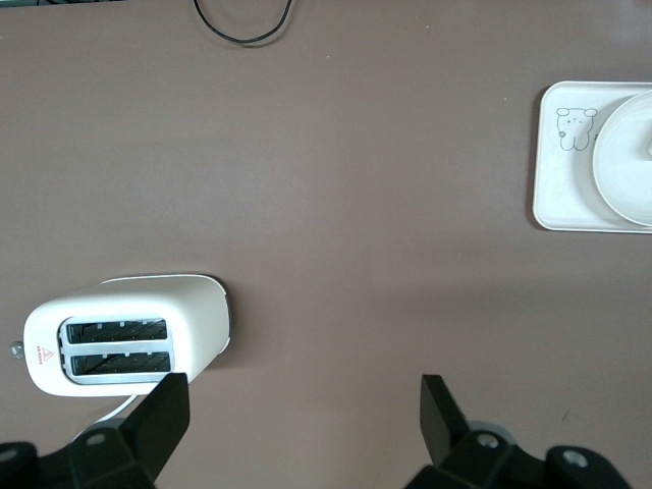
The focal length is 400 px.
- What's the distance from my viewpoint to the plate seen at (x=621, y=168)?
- Close to 60 cm.
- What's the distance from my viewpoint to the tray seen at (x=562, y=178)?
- Close to 60 cm.
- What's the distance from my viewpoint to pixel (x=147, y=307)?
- Close to 49 cm.
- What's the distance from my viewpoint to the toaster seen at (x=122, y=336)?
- Close to 52 cm.
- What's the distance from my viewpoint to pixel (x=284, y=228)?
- Close to 63 cm.
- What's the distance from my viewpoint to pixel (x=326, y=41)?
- Close to 60 cm.
